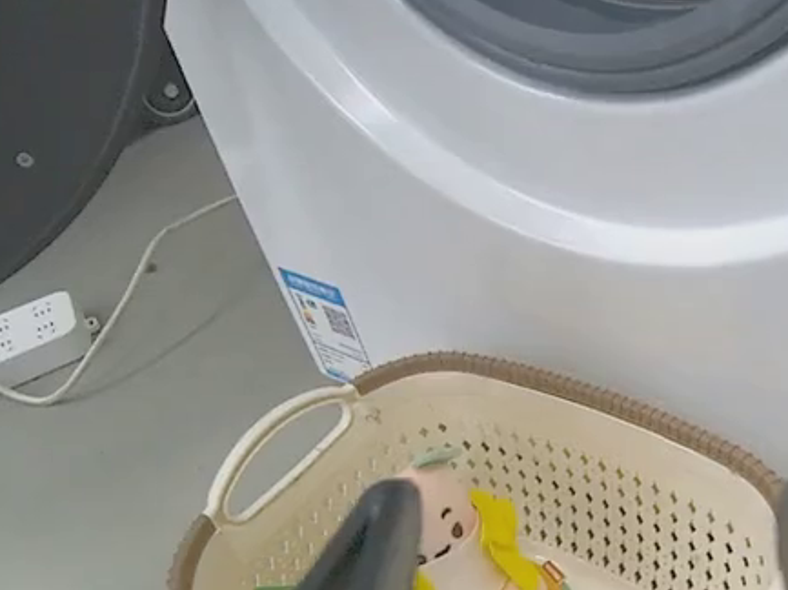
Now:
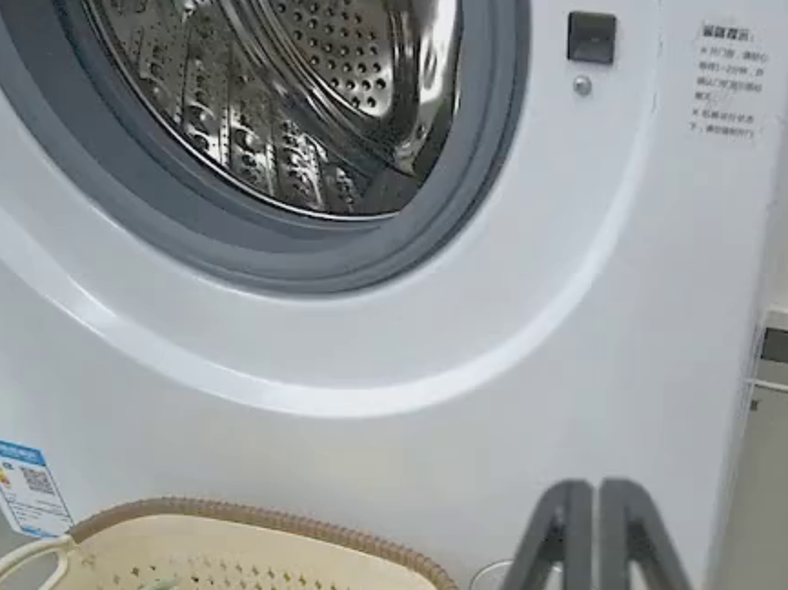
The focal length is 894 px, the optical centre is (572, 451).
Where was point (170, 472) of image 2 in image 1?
[463, 322]
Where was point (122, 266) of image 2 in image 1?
[415, 63]
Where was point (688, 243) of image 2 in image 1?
out of view
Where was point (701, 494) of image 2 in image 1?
out of view
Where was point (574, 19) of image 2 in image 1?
out of view
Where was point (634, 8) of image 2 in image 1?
out of view
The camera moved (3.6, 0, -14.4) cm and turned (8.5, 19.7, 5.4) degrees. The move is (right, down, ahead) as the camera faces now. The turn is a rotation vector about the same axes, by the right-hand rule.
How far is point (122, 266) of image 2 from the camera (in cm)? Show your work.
Same point in image 1: (415, 63)
Lens distortion: small
Without the rotation = (415, 63) rotated by (-8.5, -19.7, -5.4) degrees = (47, 205)
Disparity in x = 47 - 122 = -75 px
Pixels from centre = 47 - 572 = -525 px
Depth = (focal length · move right - pixels from centre · move ahead) / disparity = (894 · 3.6 - (-525) · (-14.4)) / (-75) = (3218.4 - 7560) / (-75) = -4341.6 / (-75) = 57.9 cm
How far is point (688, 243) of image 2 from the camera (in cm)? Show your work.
Same point in image 1: out of view, so can't triangulate
Estimated depth ≈ 44.2 cm
